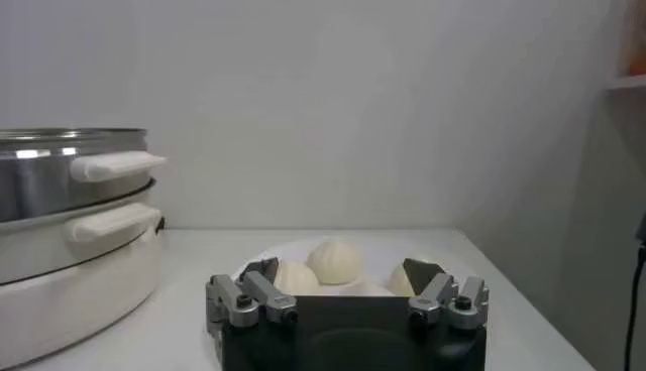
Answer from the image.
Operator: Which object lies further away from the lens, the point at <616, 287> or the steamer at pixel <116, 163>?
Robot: point at <616, 287>
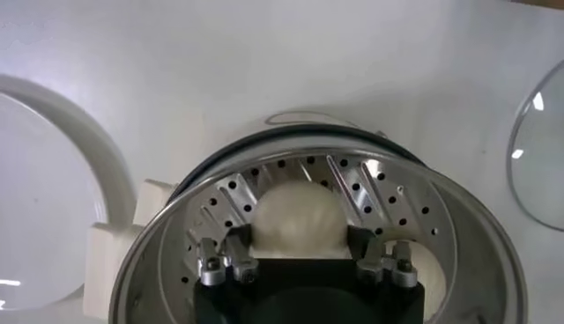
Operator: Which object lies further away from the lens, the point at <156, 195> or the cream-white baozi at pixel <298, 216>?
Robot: point at <156, 195>
